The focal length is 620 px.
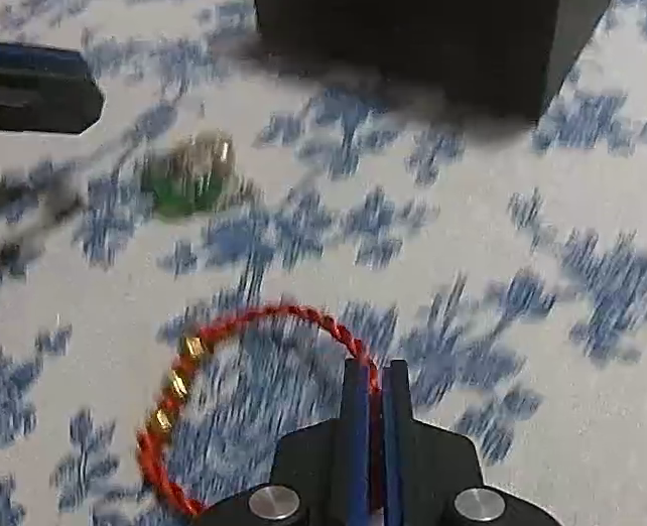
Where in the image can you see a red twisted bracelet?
[218,405]

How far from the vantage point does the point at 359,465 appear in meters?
0.091

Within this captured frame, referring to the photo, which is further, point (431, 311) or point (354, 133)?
point (354, 133)

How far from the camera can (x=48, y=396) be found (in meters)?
0.152

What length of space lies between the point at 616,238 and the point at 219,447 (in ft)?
0.419

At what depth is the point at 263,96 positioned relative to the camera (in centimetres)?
23.3

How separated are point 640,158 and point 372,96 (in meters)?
0.102

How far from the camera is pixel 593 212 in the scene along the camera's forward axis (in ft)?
0.594

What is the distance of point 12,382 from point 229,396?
0.209ft

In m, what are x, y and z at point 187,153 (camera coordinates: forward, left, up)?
(0.210, 0.047, 0.037)

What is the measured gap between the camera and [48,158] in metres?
0.219

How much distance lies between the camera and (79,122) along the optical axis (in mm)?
176

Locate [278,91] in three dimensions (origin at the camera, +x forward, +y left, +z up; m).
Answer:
(0.235, 0.018, 0.066)

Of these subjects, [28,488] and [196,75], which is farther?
[196,75]

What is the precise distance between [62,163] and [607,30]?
245 mm

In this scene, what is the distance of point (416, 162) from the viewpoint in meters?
0.201

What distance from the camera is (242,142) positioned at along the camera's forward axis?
215 mm
